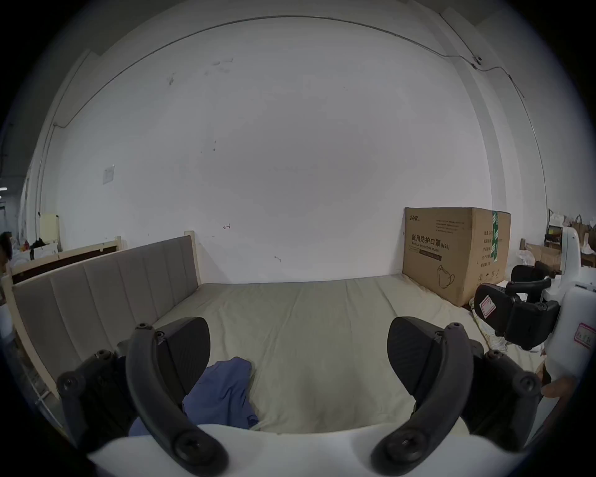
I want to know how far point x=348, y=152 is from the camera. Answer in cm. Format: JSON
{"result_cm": 106.0}
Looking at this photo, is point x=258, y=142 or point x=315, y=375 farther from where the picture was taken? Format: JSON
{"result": "point x=258, y=142"}
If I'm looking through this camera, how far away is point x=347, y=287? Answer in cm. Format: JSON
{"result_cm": 101.8}
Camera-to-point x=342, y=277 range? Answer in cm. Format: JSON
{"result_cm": 117.3}
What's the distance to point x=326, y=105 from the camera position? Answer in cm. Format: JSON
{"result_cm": 100.5}
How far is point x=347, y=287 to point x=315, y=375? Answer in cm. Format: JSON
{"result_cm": 67.1}
